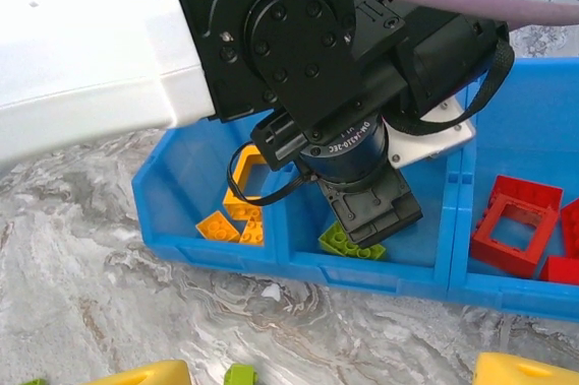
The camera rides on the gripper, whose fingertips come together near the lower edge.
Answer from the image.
Tell the distance of the fingers tips to the bright blue three-compartment plastic bin at pixel (566, 123).
[a] 418.2 centimetres
[b] 44.0 centimetres
[c] 197.5 centimetres
[d] 93.2 centimetres
-> b
